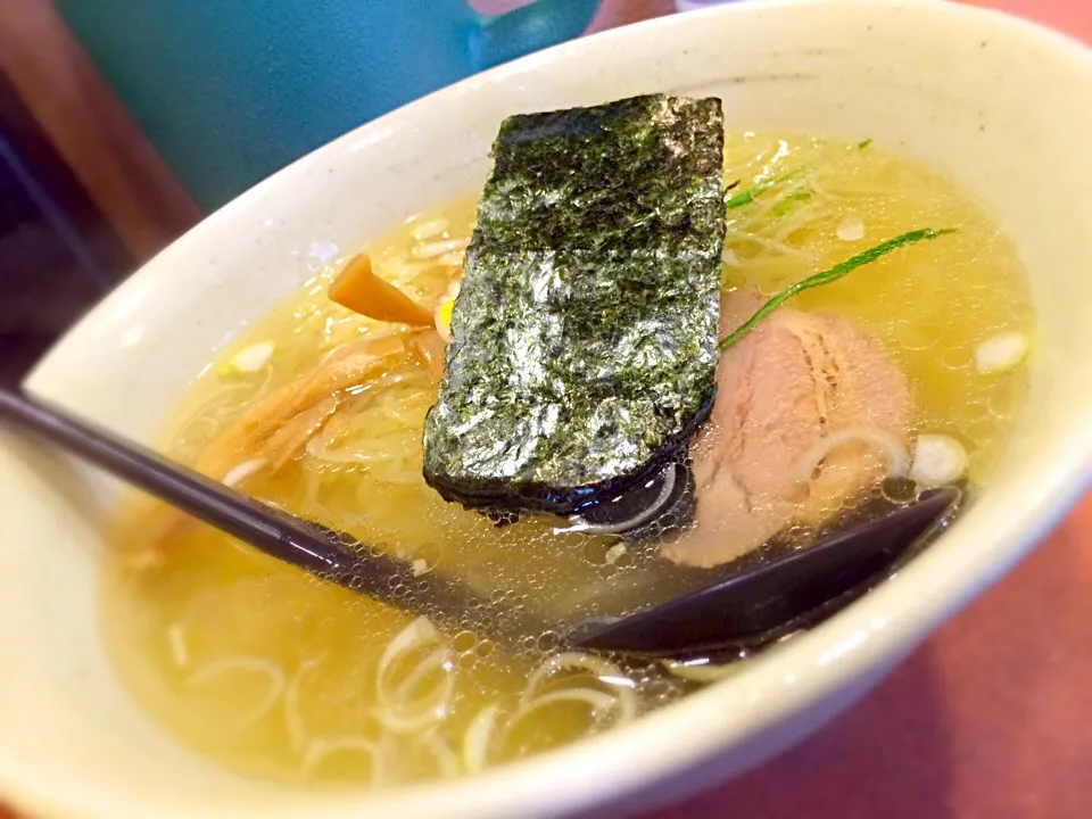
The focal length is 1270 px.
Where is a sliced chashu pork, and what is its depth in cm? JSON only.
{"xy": [791, 430], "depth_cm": 24.4}
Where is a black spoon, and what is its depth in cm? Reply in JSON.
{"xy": [774, 589], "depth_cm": 20.5}
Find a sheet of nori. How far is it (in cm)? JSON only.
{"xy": [585, 306], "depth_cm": 24.5}
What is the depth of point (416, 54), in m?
0.325
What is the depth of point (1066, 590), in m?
0.240
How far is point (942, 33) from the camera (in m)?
0.265
